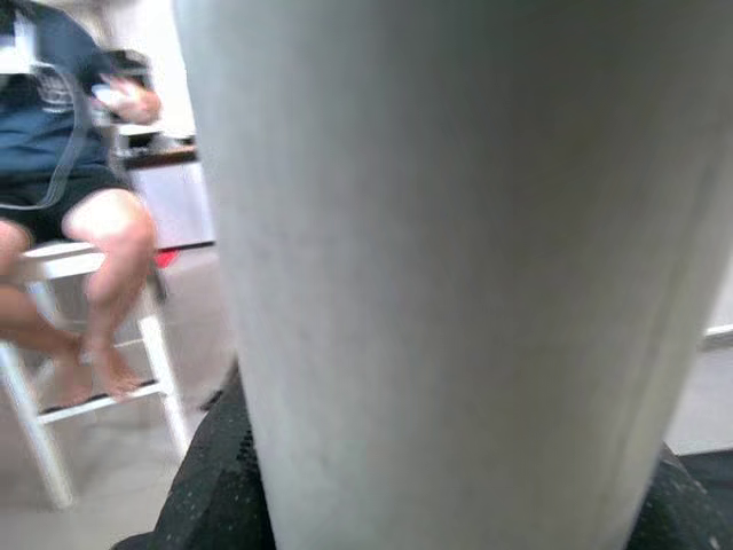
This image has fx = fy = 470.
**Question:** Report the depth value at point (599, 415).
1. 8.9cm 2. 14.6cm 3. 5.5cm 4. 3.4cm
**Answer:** 3.

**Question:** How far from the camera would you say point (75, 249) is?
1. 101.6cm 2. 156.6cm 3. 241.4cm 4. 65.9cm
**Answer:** 1.

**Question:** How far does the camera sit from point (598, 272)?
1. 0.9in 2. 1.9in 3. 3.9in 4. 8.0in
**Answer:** 2.

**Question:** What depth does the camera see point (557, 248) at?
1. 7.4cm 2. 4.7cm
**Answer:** 2.

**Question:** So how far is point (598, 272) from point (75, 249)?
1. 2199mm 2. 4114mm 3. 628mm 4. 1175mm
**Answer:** 4.

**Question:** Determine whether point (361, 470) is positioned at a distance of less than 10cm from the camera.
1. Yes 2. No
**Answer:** 1.

